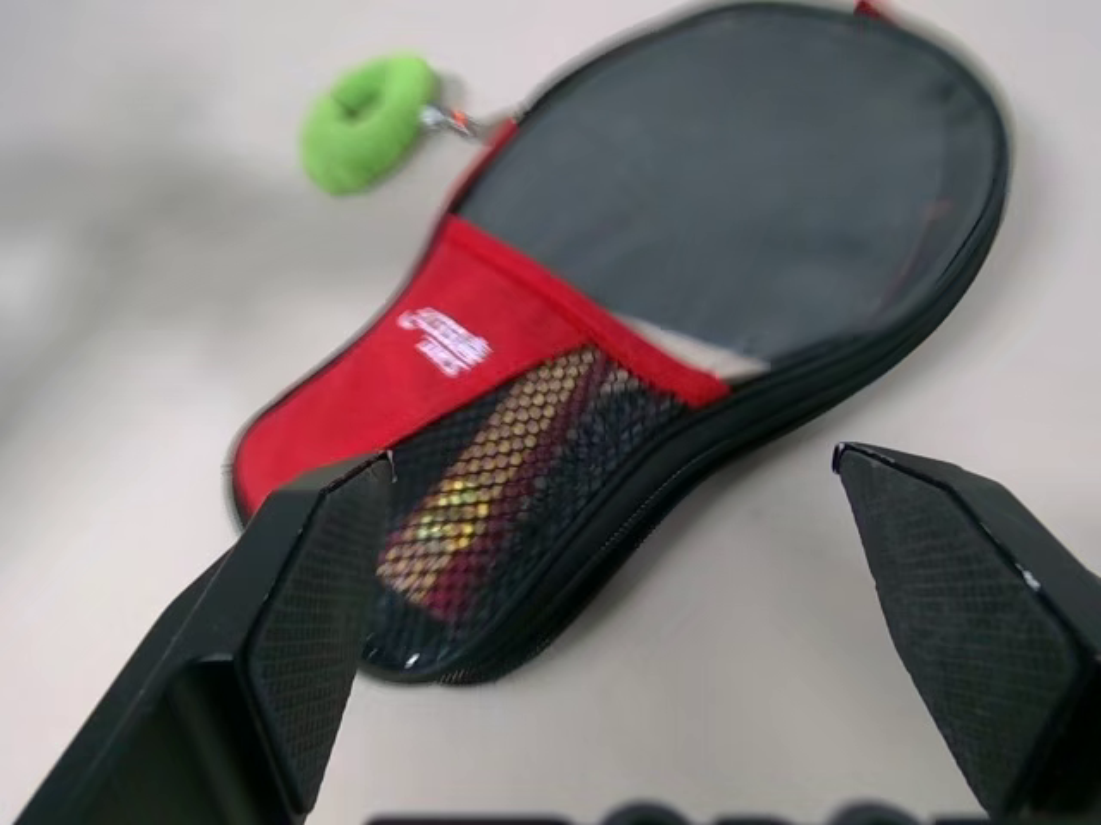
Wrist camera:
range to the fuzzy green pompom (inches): 11.6
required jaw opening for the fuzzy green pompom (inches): 2.9
